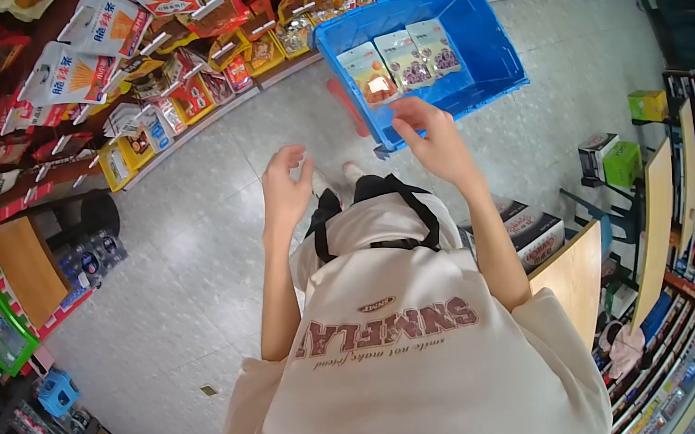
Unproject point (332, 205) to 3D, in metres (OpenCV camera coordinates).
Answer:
(-0.066, -0.054, 1.296)

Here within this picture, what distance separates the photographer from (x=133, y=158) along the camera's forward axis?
107.5 centimetres

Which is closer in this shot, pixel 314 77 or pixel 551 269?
pixel 551 269

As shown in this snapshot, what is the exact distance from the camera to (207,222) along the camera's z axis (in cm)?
143.4

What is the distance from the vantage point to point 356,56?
88.9 cm

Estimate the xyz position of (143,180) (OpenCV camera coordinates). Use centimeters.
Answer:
(-114.1, -22.7, 129.2)

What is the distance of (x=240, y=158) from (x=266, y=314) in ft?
3.71

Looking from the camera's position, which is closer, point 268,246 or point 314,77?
point 268,246

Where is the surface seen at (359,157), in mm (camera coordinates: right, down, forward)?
(64, -302, 1420)

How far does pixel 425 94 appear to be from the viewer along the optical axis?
962mm

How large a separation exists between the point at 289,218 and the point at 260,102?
1.12 m

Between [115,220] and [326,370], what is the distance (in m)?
1.78

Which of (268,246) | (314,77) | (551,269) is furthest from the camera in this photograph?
(314,77)

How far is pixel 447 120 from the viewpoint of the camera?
13.76 inches

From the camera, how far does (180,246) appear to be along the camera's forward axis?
1.42 m

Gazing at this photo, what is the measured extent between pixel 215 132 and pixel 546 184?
206.6 centimetres

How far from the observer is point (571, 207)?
1.70 m

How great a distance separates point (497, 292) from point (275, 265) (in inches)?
12.91

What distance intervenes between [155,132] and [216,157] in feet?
1.18

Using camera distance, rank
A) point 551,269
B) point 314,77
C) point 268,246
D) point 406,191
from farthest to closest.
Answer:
point 314,77
point 551,269
point 406,191
point 268,246

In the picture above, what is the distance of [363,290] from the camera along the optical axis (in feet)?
1.04

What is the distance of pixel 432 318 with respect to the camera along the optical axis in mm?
244
